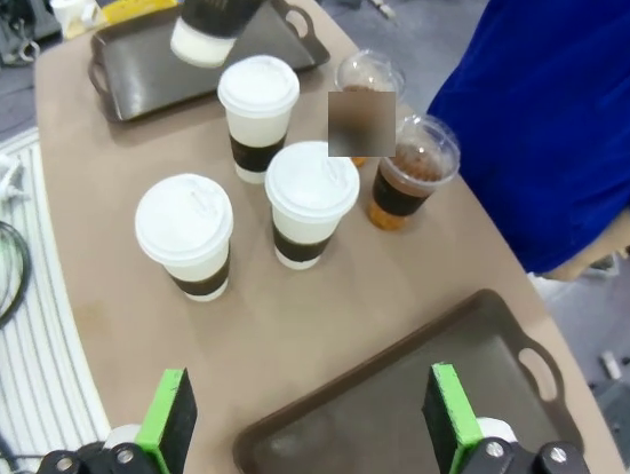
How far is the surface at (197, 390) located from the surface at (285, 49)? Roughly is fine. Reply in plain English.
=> It's about 0.59 metres.
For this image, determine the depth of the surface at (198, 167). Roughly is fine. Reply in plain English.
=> The surface at (198, 167) sits about 0.57 metres away.
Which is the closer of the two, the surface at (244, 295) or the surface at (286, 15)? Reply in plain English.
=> The surface at (244, 295) is closest.
